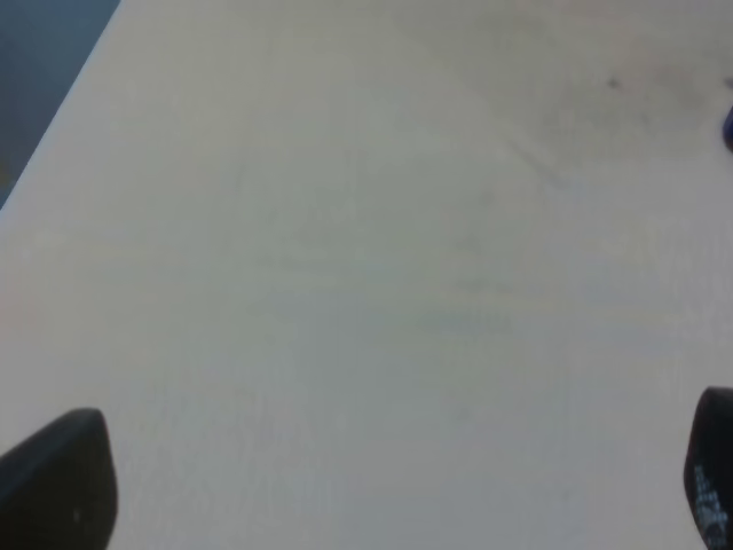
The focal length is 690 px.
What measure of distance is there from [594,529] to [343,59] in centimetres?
34.5

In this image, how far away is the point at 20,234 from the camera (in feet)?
1.33

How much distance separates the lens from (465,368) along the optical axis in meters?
0.38

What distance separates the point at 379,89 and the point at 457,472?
0.880 feet

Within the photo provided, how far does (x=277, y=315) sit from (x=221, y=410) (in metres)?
0.06

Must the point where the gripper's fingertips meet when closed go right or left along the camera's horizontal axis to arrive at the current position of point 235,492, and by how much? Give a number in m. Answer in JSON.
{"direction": "left", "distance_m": 0.070}

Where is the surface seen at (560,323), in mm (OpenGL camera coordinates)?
(106, -25, -395)

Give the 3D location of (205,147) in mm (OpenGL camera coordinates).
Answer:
(-107, 84, -447)

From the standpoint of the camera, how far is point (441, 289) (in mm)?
402

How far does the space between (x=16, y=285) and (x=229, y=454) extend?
0.16 meters

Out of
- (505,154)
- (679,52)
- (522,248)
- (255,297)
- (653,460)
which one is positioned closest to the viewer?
(653,460)

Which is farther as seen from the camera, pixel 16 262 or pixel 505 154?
pixel 505 154

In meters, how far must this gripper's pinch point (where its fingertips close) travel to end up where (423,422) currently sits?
0.24

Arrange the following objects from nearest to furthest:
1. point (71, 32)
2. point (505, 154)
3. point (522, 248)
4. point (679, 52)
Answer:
point (522, 248) → point (505, 154) → point (679, 52) → point (71, 32)

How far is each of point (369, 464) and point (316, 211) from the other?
0.16m

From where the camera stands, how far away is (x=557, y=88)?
495mm

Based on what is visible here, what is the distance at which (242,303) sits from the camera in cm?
38.9

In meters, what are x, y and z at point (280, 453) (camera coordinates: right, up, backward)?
(-0.046, -0.086, -0.346)

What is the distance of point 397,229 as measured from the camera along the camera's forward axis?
1.385ft

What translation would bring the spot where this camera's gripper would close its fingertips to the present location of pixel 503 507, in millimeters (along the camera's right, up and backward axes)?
(60, -80, -215)

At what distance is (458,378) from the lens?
0.37 meters

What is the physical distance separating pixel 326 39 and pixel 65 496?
461 millimetres

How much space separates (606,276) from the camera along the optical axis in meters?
0.41

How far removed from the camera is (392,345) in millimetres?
381

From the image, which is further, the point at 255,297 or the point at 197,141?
the point at 197,141

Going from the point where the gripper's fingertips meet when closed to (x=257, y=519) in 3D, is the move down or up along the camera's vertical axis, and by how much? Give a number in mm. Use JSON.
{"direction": "down", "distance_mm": 83}

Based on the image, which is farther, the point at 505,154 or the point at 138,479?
the point at 505,154
